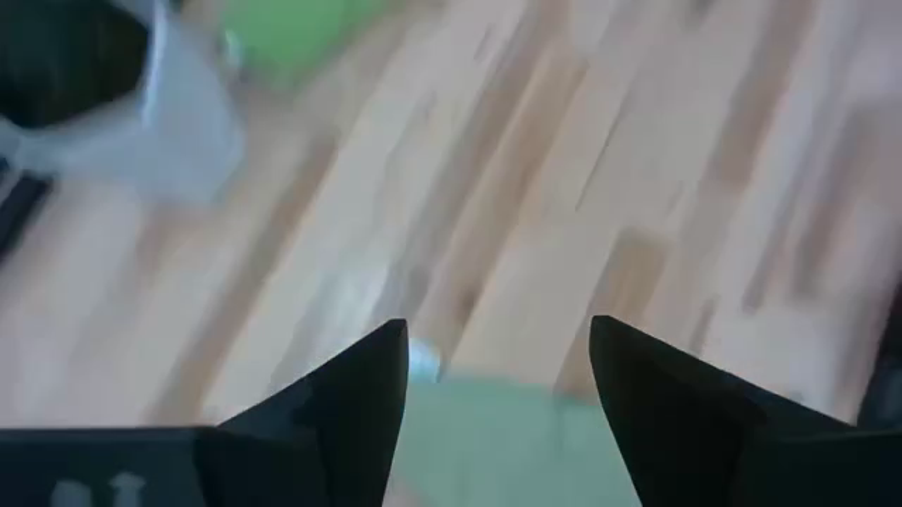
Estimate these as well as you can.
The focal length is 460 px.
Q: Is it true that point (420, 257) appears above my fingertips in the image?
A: Yes.
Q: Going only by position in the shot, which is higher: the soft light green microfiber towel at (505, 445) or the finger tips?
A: The finger tips are higher in the shot.
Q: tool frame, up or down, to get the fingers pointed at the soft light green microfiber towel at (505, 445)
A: Move the gripper down.
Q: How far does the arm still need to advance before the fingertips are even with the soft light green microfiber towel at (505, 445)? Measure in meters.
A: 0.200m or so.
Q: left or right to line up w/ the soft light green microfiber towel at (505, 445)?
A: I'd say right.
